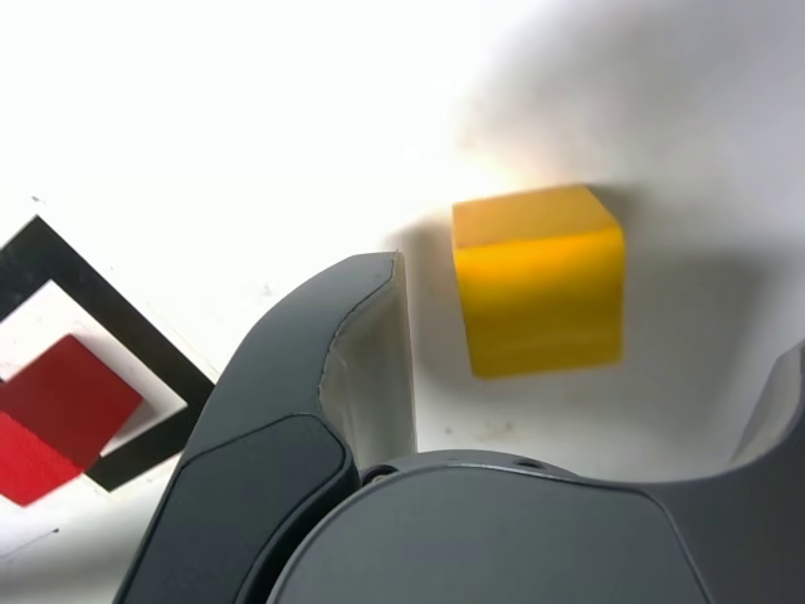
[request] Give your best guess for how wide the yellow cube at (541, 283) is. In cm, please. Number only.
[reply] 4.1
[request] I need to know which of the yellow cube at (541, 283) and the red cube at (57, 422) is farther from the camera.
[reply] red cube
